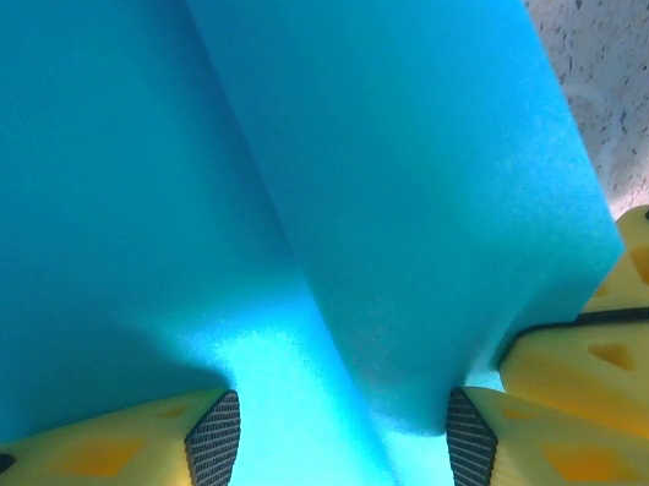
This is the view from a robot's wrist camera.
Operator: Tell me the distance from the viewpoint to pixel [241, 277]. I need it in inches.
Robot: ~3.2 in
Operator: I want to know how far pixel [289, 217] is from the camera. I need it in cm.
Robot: ~7.9 cm
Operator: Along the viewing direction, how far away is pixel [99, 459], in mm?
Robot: ~66 mm
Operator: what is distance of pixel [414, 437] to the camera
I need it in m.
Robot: ~0.105 m
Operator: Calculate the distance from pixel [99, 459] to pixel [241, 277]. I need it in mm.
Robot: ~33 mm
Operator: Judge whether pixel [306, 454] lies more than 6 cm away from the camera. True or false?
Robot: true
